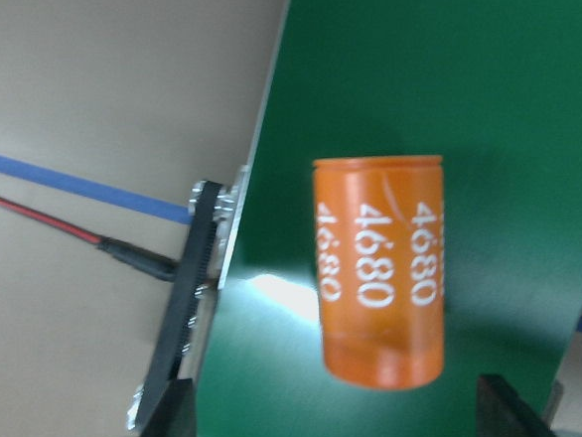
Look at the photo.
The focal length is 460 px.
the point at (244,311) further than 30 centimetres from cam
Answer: no
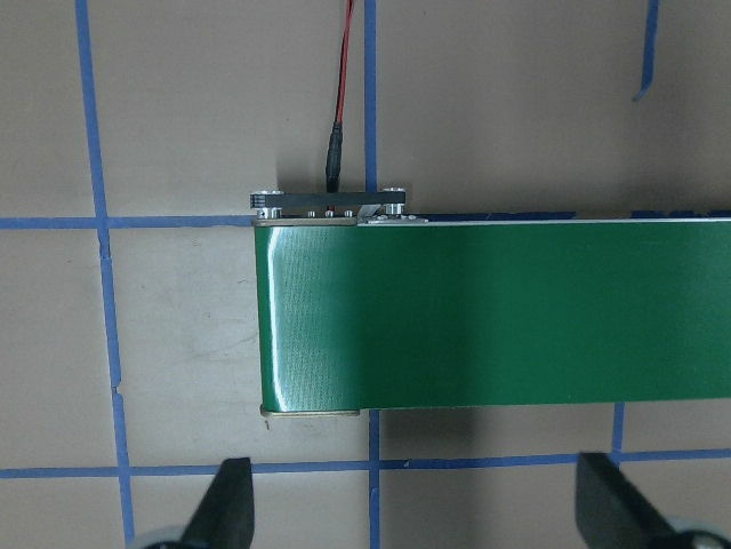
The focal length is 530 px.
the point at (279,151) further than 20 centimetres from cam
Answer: yes
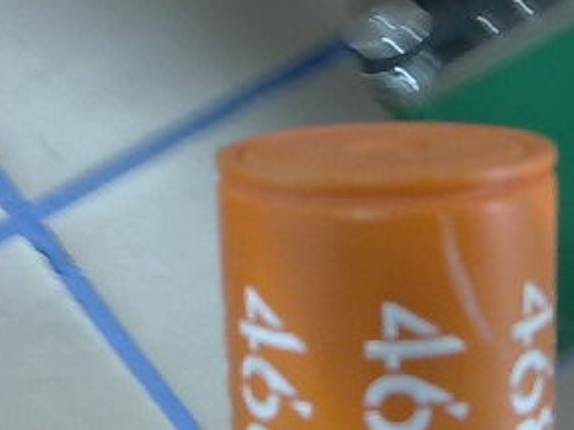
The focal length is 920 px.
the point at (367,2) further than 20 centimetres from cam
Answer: yes
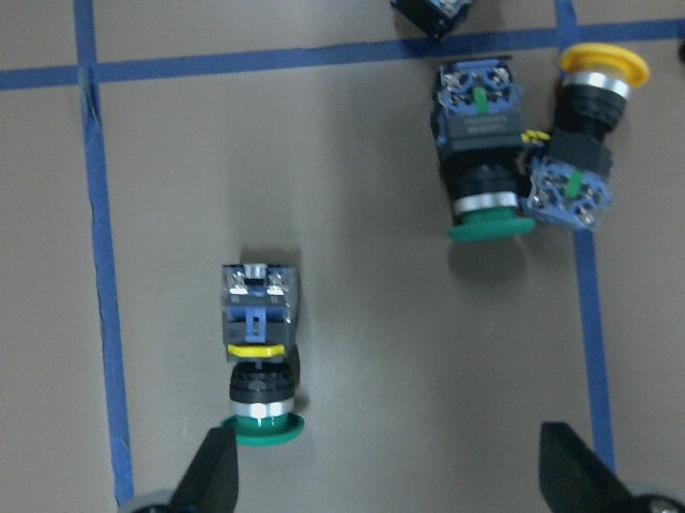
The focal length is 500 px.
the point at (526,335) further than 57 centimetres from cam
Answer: no
